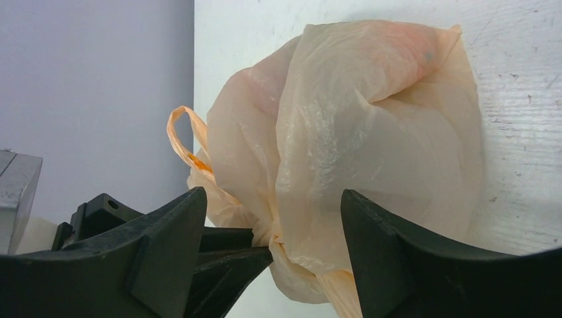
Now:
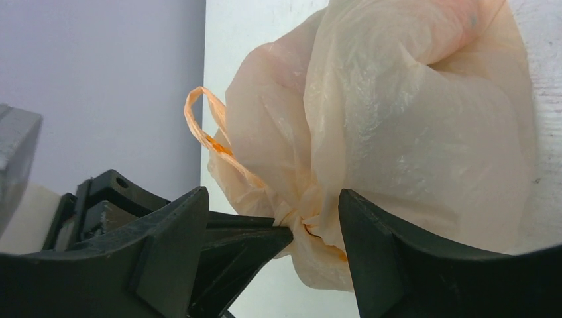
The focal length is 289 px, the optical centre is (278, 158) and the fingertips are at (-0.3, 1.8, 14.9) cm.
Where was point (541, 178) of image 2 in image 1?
[497, 197]
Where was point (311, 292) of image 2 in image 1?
[293, 305]
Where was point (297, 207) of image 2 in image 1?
[271, 226]
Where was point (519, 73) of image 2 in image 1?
[469, 106]
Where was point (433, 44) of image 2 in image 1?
[388, 83]
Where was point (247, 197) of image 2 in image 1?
[225, 211]
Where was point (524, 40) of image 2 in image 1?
[476, 73]
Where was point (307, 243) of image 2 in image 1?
[283, 259]
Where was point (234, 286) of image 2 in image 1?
[221, 307]
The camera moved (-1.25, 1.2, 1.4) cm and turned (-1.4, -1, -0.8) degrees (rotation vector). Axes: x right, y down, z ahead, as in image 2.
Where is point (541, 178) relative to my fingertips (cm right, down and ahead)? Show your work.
In image 1: (497, 197)
Lens distortion: small
With the camera's turn undone = (497, 197) rotated by (1.4, 1, 0.8) degrees = (504, 193)
Disparity in x = 504 - 541 = -37 px
Pixels from centre = 504 - 278 = 226 px
Depth = (focal length · move right - pixels from centre · move ahead) / disparity = (289 · (-1.25) - 226 · 1.4) / (-37) = (-361.25 - 316.4) / (-37) = -677.65 / (-37) = 18.3 cm
Right of the camera ≈ 16.9 cm
Down from the camera ≈ 1.3 cm
Offset = (right, down, depth) - fingertips = (16.9, 1.3, 18.3) - (-0.3, 1.8, 14.9) = (17.2, -0.5, 3.4) cm
Between the fingers? no
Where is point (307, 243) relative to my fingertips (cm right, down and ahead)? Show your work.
In image 1: (283, 259)
Lens distortion: small
With the camera's turn undone = (283, 259) rotated by (1.4, 1, 0.8) degrees = (287, 251)
Disparity in x = 287 - 307 = -20 px
Pixels from centre = 287 - 278 = 9 px
Depth = (focal length · move right - pixels from centre · move ahead) / disparity = (289 · (-1.25) - 9 · 1.4) / (-20) = (-361.25 - 12.6) / (-20) = -373.85 / (-20) = 18.7 cm
Right of the camera = (x - centre x) · depth / focal length = (307 - 278) · 18.7 / 289 = 1.9 cm
Down from the camera = (y - centre y) · depth / focal length = (243 - 158) · 18.7 / 289 = 5.5 cm
Offset = (right, down, depth) - fingertips = (1.9, 5.5, 18.7) - (-0.3, 1.8, 14.9) = (2.2, 3.7, 3.8) cm
Between the fingers? no
